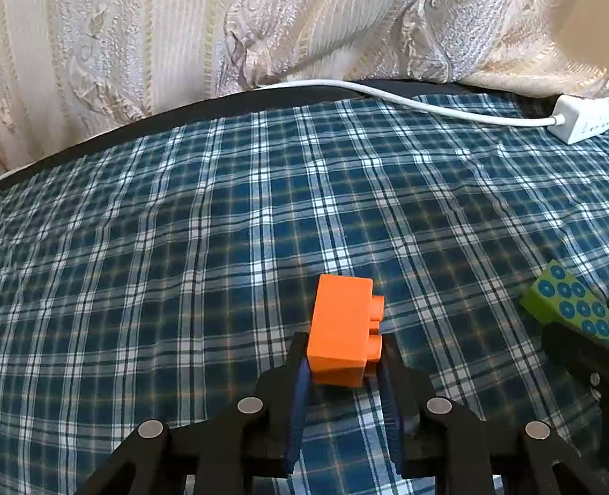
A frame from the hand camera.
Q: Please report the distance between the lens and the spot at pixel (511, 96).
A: around 284 mm
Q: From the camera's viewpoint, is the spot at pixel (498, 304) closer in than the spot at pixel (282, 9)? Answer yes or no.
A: yes
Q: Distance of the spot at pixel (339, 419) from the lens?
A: around 118 mm
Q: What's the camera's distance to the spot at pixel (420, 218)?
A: around 184 mm
